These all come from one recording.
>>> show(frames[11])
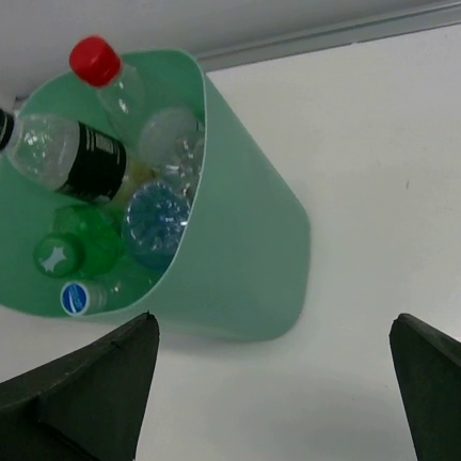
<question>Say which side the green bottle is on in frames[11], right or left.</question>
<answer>left</answer>
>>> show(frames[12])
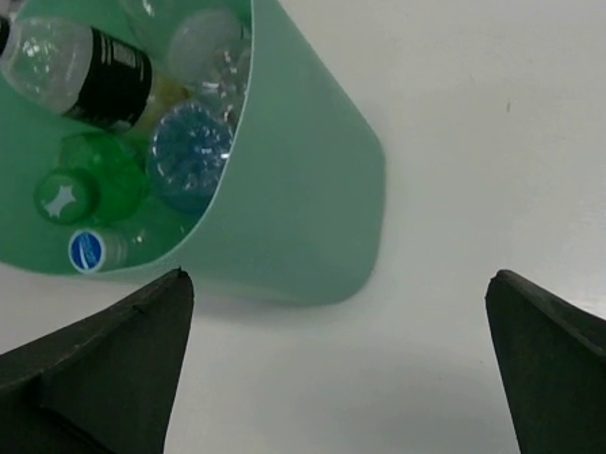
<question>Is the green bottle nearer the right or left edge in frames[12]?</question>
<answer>left</answer>
